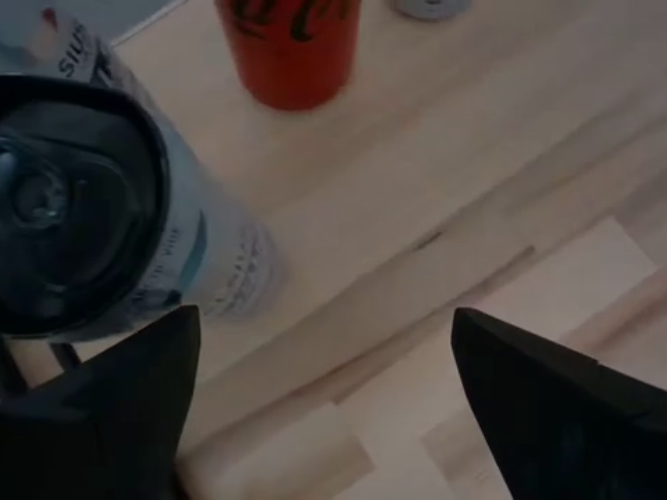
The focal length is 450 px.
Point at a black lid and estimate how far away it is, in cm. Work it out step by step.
Pixel: (38, 214)
Edges: (23, 334), (54, 81)
Apparent size = √((54 − 23)² + (334 − 81)²) = 255 px
Physical size ≈ 5.1 cm
Depth = focal length × physical size / apparent size = 450 × 5.1 / 255 = 9.0 cm
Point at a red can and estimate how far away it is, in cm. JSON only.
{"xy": [291, 35], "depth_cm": 17.8}
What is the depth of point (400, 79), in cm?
25.0
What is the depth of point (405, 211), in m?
0.239
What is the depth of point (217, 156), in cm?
25.1
